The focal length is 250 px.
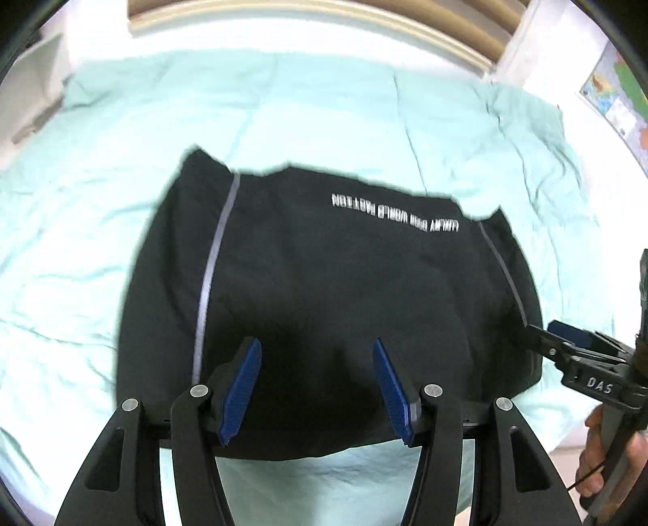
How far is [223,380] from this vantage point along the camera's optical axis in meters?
0.079

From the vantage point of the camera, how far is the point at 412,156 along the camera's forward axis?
48.4 cm

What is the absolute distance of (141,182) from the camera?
1.056 feet

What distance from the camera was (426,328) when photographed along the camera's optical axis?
236 mm

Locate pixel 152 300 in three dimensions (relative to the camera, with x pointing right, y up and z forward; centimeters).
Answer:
(-15.3, -2.2, 19.5)

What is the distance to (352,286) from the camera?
0.236 metres

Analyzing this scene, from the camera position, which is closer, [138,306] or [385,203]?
[138,306]

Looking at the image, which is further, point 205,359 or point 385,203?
point 385,203

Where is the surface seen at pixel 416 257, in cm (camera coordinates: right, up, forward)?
(10.9, 2.2, 26.4)

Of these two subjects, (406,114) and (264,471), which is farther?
(406,114)

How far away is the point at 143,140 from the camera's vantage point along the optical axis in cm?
35.9

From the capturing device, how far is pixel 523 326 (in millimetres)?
248

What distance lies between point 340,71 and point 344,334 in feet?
2.407

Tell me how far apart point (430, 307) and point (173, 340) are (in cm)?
25.2

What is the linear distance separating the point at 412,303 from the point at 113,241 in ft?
1.301

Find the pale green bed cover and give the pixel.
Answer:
(101, 227)

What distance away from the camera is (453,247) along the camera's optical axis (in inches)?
11.15

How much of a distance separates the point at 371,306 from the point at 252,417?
0.481ft
